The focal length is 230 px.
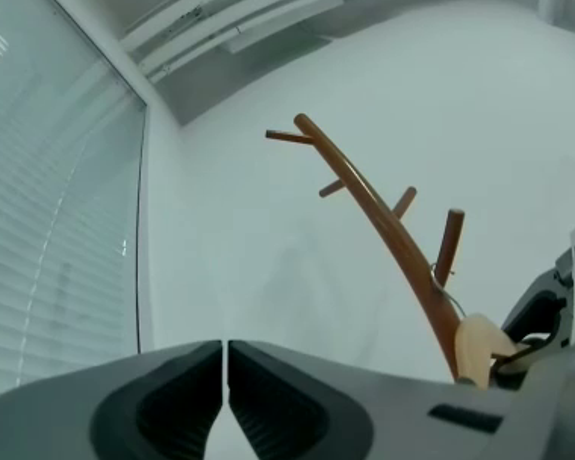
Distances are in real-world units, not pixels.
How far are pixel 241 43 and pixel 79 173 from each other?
1.191 m

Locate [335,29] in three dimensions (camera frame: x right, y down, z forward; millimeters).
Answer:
(394, -1306, 1270)

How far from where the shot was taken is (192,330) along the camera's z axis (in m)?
0.378

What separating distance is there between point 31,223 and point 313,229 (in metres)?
0.578

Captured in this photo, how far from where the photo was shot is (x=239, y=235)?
636 millimetres

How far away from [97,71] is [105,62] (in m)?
0.113

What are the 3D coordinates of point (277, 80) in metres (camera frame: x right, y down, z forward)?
(-0.016, -0.745, 1.043)

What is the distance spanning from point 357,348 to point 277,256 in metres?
0.282

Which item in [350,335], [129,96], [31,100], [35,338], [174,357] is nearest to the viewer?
[174,357]

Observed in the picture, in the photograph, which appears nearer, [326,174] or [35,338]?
[35,338]

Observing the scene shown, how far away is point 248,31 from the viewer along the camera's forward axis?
0.993 meters

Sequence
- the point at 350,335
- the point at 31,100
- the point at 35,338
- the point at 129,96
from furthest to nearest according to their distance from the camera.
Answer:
the point at 129,96 > the point at 350,335 > the point at 31,100 > the point at 35,338

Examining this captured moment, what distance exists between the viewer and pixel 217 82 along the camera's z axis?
3.881 feet

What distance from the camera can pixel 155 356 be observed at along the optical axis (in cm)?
7.1

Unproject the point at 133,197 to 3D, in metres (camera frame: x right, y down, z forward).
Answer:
(-0.323, -0.073, 0.411)

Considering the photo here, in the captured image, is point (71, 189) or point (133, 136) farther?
point (133, 136)

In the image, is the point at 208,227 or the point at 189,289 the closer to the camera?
the point at 189,289

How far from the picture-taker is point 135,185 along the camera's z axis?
43.6 centimetres

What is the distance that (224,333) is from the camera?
50.2cm

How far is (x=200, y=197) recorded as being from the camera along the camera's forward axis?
2.414ft

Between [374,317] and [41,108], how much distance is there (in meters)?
0.771

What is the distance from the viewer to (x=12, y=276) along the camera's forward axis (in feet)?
0.405

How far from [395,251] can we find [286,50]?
148.6 centimetres
